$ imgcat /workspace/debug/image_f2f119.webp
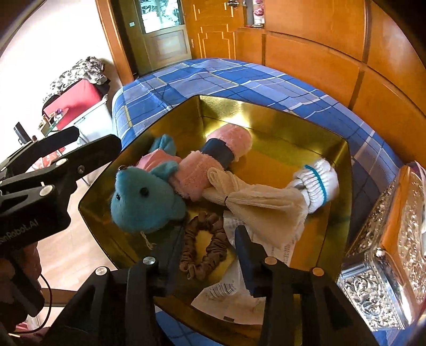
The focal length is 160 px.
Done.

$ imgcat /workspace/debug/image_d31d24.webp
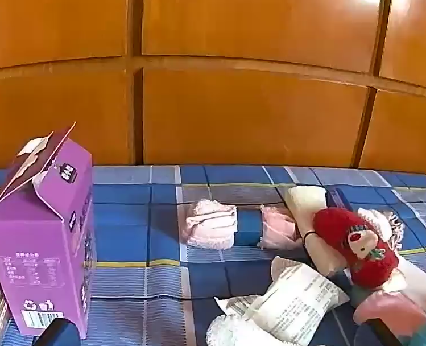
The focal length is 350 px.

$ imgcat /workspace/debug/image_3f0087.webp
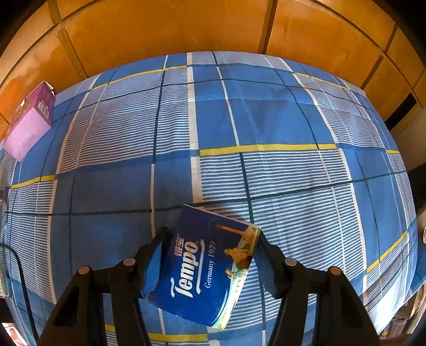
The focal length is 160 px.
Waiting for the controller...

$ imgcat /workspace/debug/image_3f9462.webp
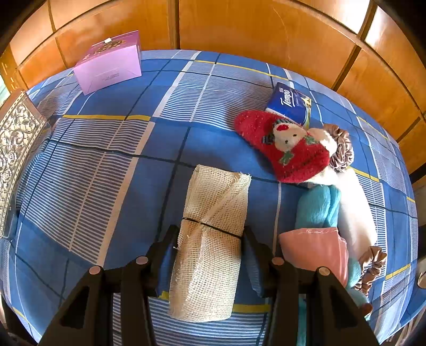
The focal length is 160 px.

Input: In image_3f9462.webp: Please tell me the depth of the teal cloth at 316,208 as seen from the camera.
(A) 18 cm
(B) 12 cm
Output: (B) 12 cm
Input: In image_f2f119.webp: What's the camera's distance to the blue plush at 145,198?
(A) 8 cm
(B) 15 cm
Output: (B) 15 cm
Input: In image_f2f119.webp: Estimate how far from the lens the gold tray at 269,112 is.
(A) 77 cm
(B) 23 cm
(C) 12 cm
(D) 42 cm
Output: (B) 23 cm
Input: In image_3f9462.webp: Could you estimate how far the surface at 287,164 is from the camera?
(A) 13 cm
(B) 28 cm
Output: (A) 13 cm
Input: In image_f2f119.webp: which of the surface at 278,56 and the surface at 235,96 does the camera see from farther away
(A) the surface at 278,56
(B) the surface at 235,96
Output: (A) the surface at 278,56
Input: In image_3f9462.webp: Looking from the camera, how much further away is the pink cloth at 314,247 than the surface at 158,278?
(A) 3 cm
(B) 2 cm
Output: (A) 3 cm
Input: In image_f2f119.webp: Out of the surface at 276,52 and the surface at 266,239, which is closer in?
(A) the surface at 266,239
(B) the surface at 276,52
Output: (A) the surface at 266,239
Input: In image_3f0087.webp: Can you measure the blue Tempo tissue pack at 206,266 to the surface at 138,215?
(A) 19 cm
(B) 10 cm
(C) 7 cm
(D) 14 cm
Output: (C) 7 cm
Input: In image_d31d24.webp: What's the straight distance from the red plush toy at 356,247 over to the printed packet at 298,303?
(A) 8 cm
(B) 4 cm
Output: (A) 8 cm
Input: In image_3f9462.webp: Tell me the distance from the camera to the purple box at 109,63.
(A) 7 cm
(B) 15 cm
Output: (B) 15 cm
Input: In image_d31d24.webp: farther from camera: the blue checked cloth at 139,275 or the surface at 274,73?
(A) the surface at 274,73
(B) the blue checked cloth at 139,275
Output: (A) the surface at 274,73
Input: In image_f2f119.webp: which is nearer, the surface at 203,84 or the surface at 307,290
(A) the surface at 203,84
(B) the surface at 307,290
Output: (B) the surface at 307,290
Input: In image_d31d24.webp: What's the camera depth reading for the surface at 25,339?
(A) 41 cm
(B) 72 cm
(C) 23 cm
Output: (C) 23 cm
